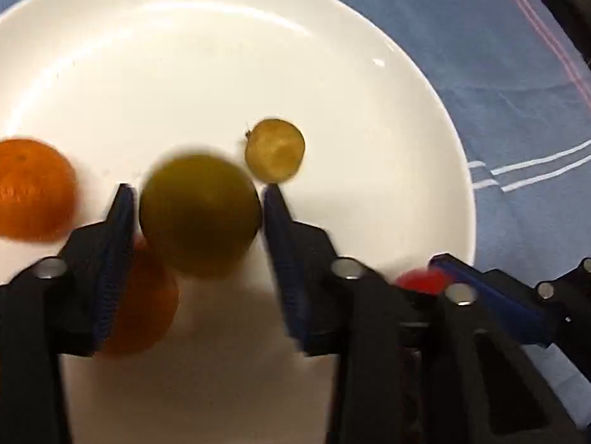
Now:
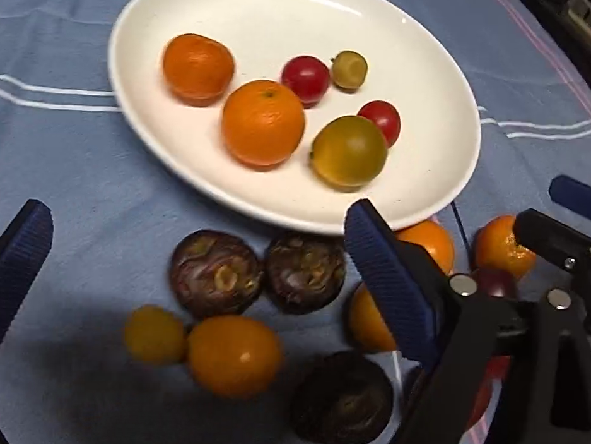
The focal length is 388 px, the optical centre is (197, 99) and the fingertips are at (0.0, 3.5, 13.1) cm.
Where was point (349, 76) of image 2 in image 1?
[272, 169]
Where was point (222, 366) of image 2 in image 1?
out of view
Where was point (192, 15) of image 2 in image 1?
[48, 65]
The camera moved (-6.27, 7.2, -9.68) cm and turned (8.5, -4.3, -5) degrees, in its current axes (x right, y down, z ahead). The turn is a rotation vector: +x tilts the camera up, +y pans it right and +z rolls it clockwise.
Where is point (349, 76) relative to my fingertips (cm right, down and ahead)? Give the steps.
In image 1: (272, 169)
Lens distortion: small
Corrected for the turn = (272, 169) rotated by (-8.5, 4.3, 5) degrees = (297, 240)
Parallax in y = 240 - 76 = 164 px
Pixels from centre = 240 - 99 = 141 px
Depth = (focal length * move down - pixels from centre * move ahead) / parallax = (388 * 7.2 - 141 * (-9.68)) / 164 = (2793.6 - (-1364.88)) / 164 = 4158.48 / 164 = 25.4 cm
Right of the camera ~ 10.5 cm
Down from the camera ~ -1.6 cm
Offset = (right, down, depth) - fingertips = (10.5, -1.6, 25.4) - (0.0, 3.5, 13.1) = (10.5, -5.1, 12.3) cm
If I closed now, would that point be between the fingertips? no
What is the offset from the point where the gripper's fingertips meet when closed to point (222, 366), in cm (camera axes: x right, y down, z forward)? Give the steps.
In image 1: out of view, so can't triangulate
Depth by eye ~ 11.8 cm
Right of the camera ~ 0.9 cm
Down from the camera ~ 9.8 cm
Offset = (right, down, depth) - fingertips = (0.9, 9.8, 11.8) - (0.0, 3.5, 13.1) = (0.9, 6.3, -1.3) cm
If I closed now, would that point be between the fingertips? no
